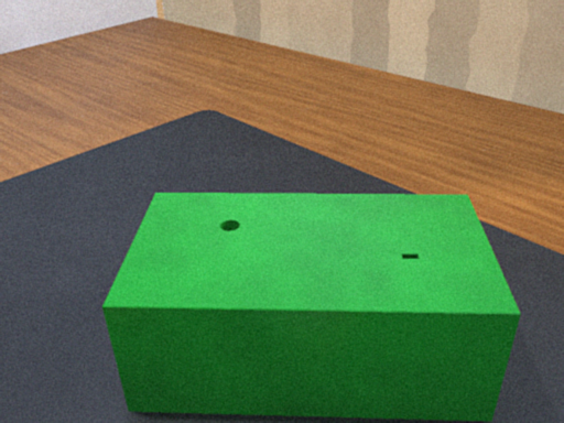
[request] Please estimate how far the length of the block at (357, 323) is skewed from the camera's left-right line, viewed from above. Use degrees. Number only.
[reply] 3
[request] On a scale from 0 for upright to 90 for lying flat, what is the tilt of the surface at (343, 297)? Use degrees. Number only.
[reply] 90
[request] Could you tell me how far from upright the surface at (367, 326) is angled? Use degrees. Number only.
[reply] 0
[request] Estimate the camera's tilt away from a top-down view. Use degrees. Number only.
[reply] 58
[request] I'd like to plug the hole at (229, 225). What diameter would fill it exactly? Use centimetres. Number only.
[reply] 1
